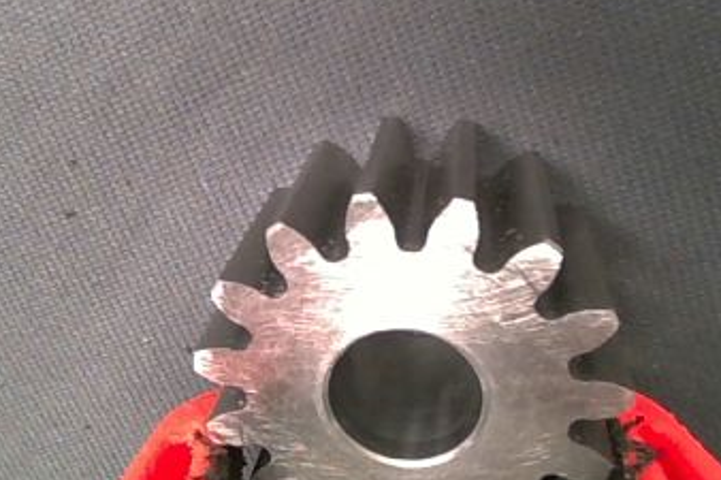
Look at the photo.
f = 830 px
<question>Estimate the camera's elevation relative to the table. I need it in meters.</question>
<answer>0.088 m</answer>
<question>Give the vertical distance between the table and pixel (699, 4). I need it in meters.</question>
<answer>0.000 m</answer>
